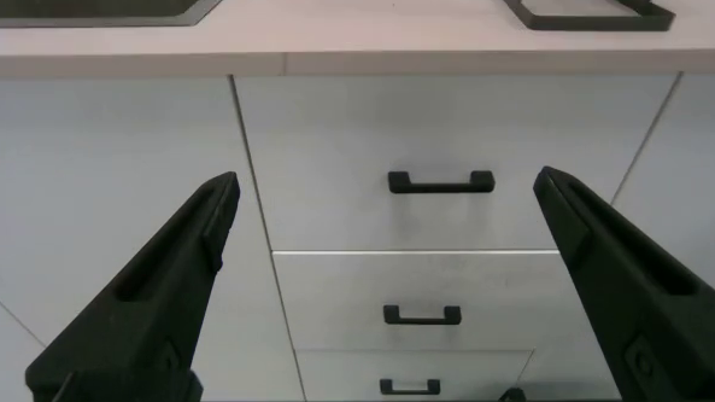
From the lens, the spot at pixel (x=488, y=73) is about 12 inches away.
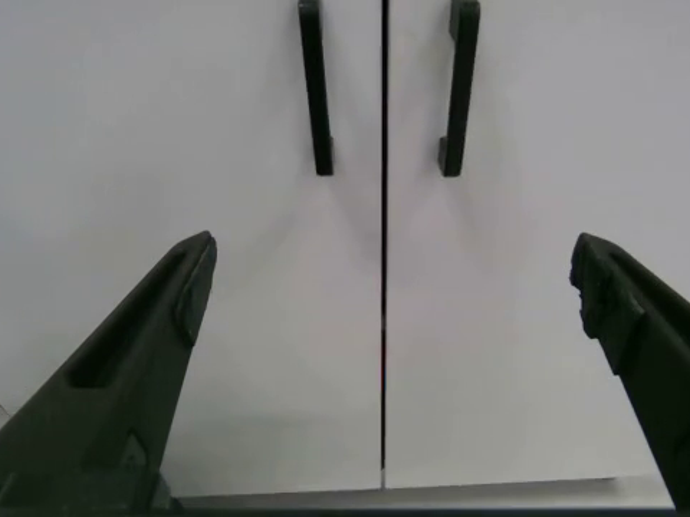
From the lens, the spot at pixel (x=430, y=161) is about 11 inches away.
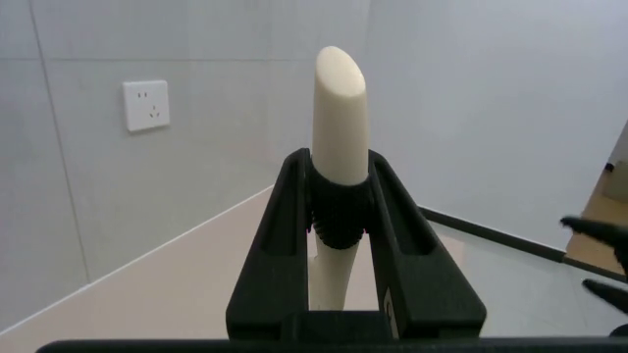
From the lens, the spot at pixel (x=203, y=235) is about 31 inches away.
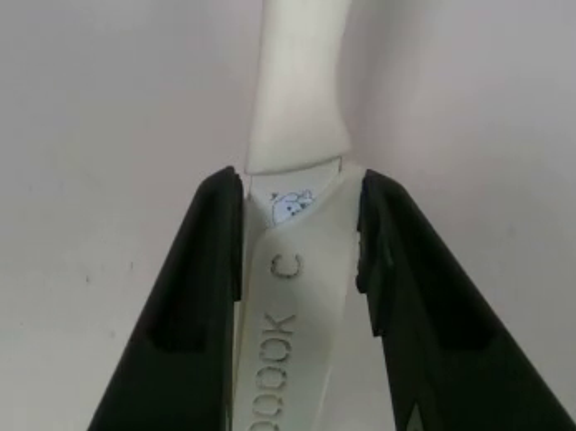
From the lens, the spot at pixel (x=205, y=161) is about 7 inches away.
